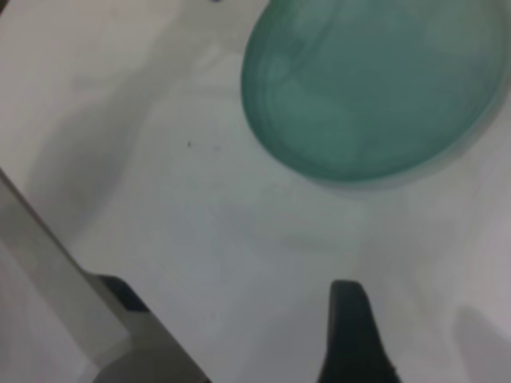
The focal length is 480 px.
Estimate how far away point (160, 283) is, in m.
0.421
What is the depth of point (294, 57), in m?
0.402
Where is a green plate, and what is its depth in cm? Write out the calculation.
Pixel: (375, 88)
Edges: (241, 91), (504, 91)
Size in pixels = 504 - 241 = 263 px
True size ≈ 19.6 cm
Depth = focal length · true size / size in pixels = 480 · 19.6 / 263 = 35.8 cm
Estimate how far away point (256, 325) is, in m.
0.366
